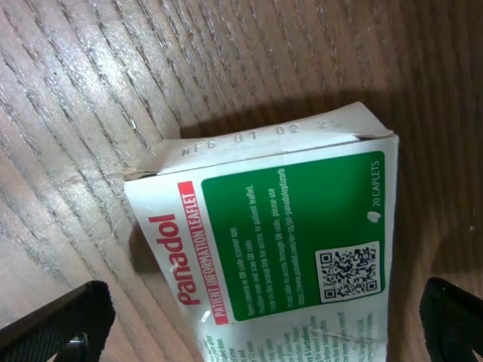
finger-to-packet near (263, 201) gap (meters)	0.044
